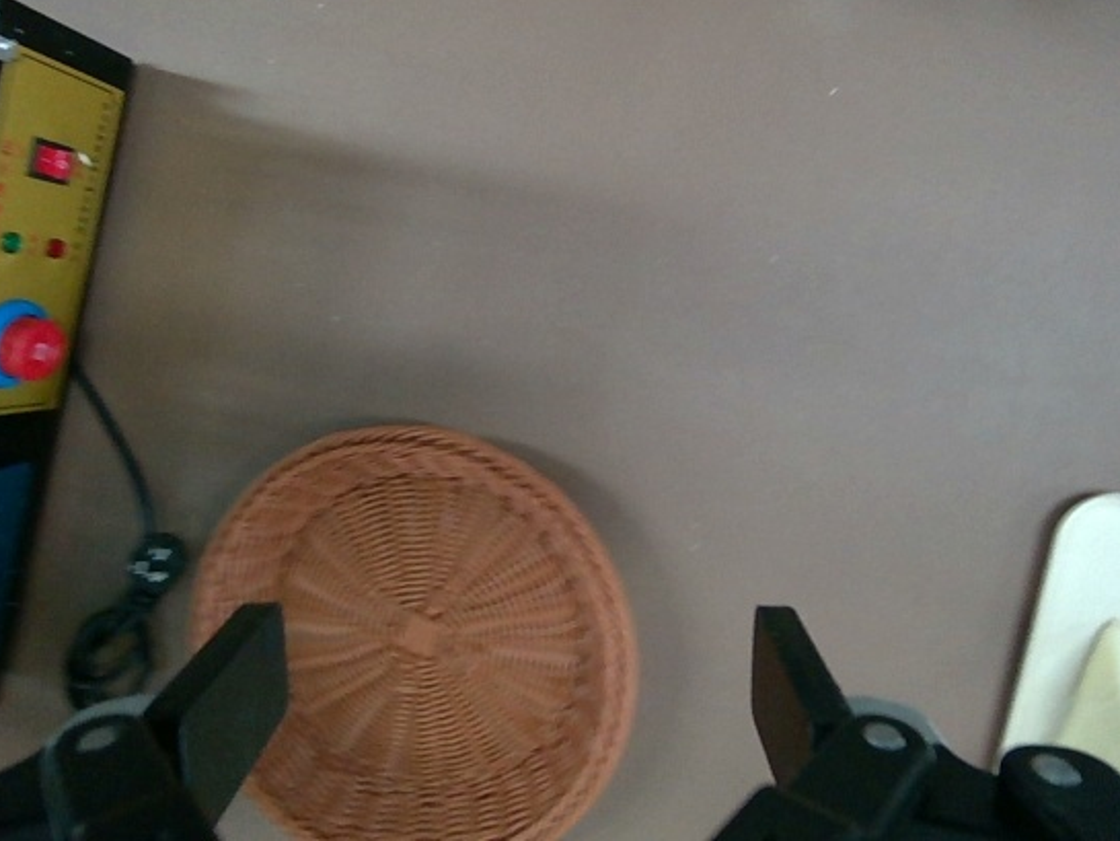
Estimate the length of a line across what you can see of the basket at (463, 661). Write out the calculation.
Actual span ≈ 28.7 cm
Edge pixels: (194, 633), (631, 633)
Span in the image = 631 − 194 = 437 px
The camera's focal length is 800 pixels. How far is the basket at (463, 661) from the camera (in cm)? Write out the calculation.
Distance = focal length × actual span ÷ span in the image = 800 × 28.7 ÷ 437 = 52.5 cm
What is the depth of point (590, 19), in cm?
52.9
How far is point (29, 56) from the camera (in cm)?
47.2
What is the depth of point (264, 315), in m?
0.563
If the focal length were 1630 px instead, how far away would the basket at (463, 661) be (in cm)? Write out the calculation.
Distance = focal length × actual span ÷ span in the image = 1630 × 28.7 ÷ 437 = 107.1 cm
